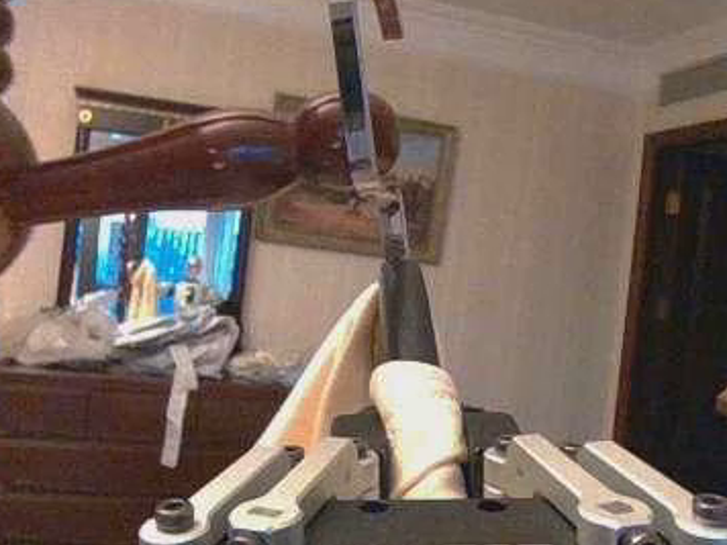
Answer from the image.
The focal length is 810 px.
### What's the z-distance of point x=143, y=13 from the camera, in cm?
318.6 cm

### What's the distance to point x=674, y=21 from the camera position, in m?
3.381 m

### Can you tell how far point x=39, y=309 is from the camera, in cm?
285.2 cm

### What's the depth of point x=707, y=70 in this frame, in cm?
343.0 cm

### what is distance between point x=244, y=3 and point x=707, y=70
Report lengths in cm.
200.0 cm

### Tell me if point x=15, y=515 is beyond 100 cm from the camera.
yes

